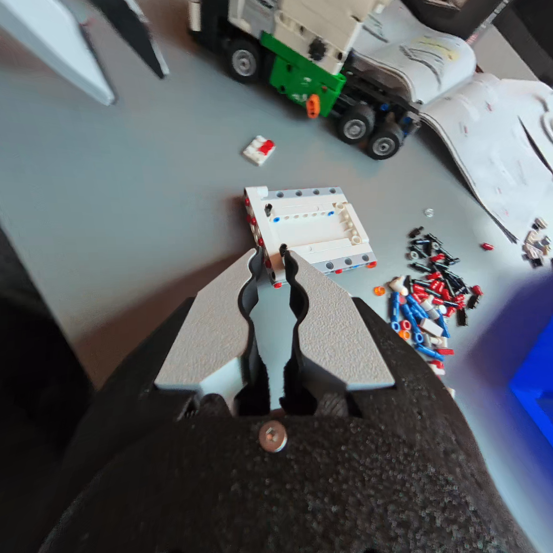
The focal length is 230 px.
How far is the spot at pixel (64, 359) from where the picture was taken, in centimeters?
13.4
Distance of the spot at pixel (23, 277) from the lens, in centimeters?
13.4
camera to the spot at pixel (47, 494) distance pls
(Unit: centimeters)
13.4
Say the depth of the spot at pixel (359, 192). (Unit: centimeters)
21.3
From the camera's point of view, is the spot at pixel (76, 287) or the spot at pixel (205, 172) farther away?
spot at pixel (205, 172)
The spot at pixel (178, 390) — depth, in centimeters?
6.3
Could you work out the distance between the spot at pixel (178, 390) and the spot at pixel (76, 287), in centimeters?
11.1
